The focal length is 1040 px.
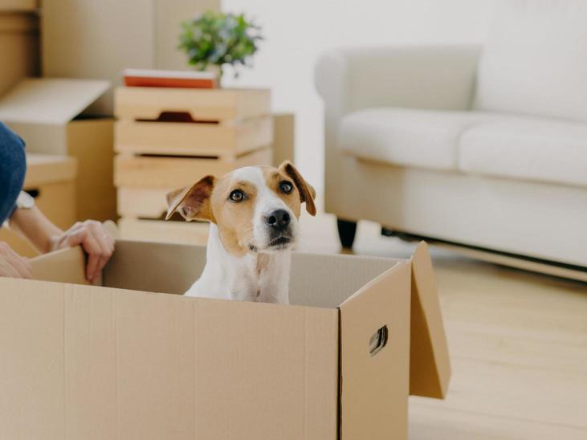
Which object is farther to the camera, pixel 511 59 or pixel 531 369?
pixel 511 59

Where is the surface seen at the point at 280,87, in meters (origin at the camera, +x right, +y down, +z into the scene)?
(-0.06, -0.57, 4.49)

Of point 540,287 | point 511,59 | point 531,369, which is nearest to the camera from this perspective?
point 531,369

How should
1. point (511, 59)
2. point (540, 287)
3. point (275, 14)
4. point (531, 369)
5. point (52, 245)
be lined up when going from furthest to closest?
point (275, 14) → point (511, 59) → point (540, 287) → point (531, 369) → point (52, 245)

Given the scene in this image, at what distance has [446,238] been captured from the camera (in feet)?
9.67

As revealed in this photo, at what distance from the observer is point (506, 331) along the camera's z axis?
2369mm

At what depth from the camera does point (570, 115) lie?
10.4 ft

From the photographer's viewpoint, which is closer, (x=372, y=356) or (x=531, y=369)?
(x=372, y=356)

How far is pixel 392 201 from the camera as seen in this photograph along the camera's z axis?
10.0ft

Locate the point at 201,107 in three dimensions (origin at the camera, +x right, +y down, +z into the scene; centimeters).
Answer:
(-27, -34, 309)

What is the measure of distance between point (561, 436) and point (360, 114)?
1532 mm

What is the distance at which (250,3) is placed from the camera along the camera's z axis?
4.49 meters

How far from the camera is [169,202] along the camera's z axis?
4.92 feet

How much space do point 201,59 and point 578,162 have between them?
1.23m

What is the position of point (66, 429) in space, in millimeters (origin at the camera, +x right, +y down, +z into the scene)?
(-299, 277, 1364)

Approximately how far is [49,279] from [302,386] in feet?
1.57

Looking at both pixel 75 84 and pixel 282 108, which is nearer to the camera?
pixel 75 84

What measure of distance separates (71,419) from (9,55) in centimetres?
250

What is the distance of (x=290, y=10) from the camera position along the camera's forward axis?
14.4 ft

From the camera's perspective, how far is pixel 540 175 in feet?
8.75

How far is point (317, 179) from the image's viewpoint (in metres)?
4.51

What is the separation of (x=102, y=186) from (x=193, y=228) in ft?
1.10

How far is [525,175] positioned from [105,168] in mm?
1350
